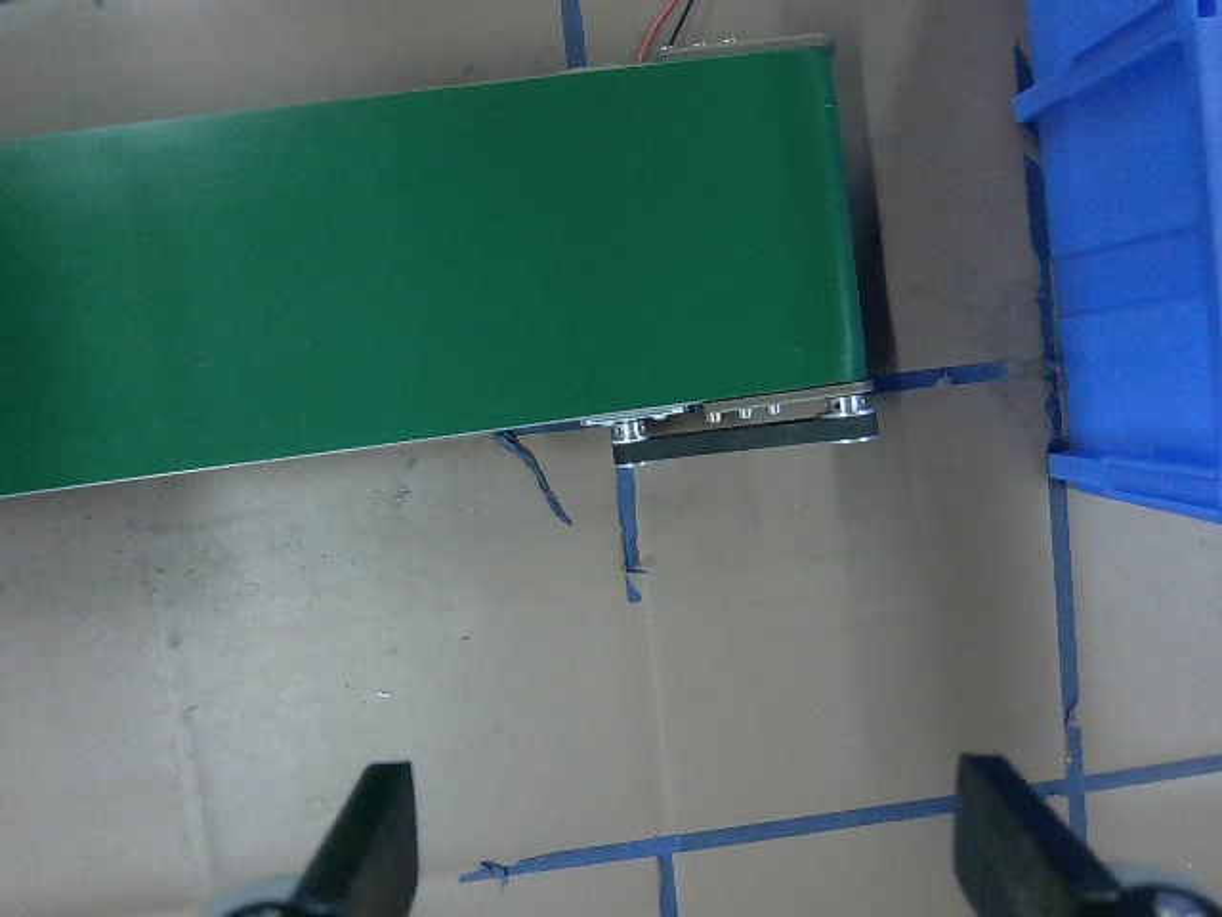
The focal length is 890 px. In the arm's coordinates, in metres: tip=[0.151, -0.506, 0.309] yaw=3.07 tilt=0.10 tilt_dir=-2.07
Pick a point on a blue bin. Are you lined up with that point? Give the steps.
Blue bin: pixel (1121, 100)
Going straight down, the gripper lands at: (614, 557)
Offset right in the image ≈ 0.228 m
Offset up in the image ≈ 0.209 m
Image right, in the arm's axes = (cos(yaw), sin(yaw)) = (cos(3.07), sin(3.07)) = (-0.997, 0.072)
Image up, in the arm's axes = (-sin(yaw), cos(yaw)) = (-0.072, -0.997)
Move = offset right × image right + offset up × image up = 0.228 × (-0.997, 0.072) + 0.209 × (-0.072, -0.997) = (-0.242, -0.192) m
Goal = tip + move = (0.151, -0.506) + (-0.242, -0.192) = (-0.091, -0.698) m
Length of the move = √((-0.242)² + (-0.192)²) = 0.309 m
Lined up (within 0.02 m)? 0.309 ≥ 0.02, so no
